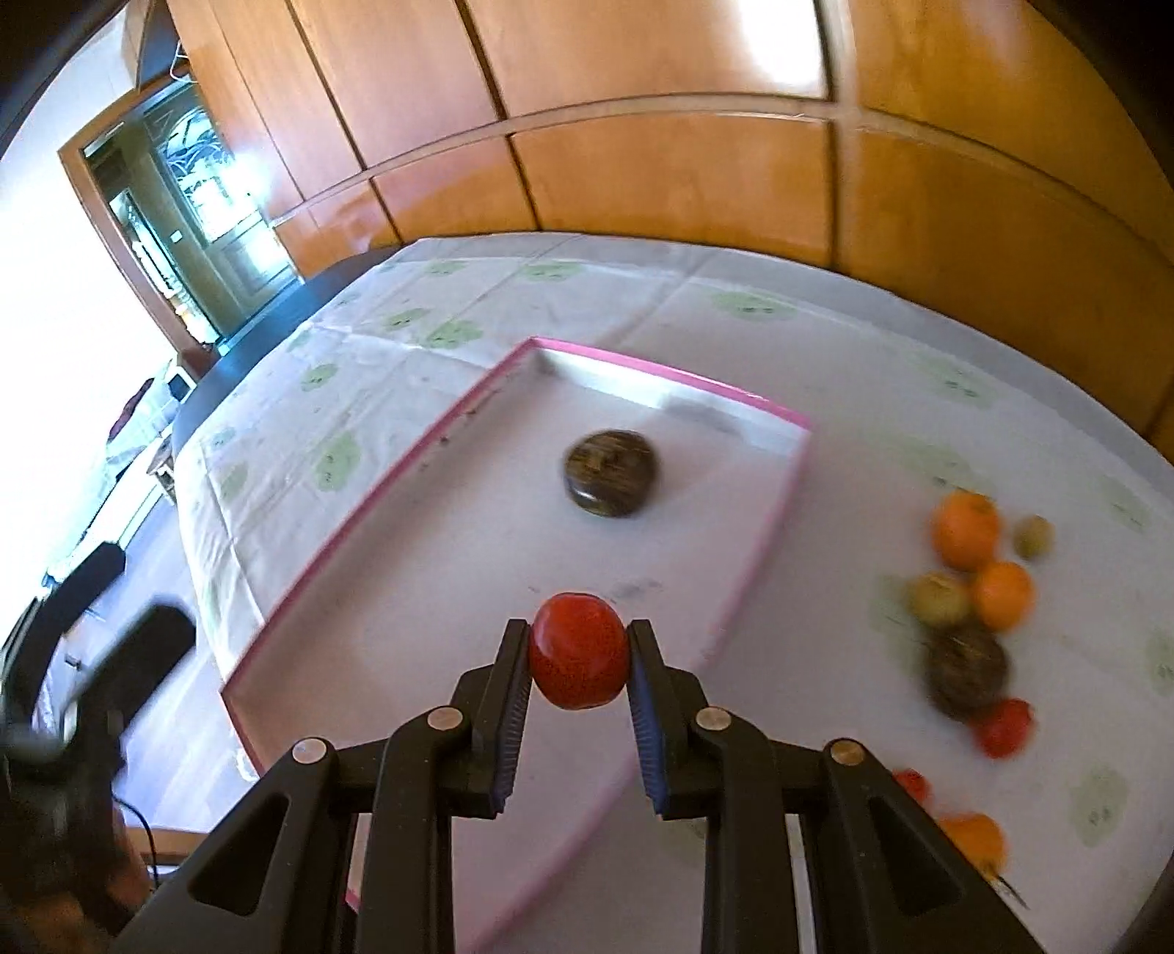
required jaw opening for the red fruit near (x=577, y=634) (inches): 1
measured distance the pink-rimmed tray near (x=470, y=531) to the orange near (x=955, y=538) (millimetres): 247
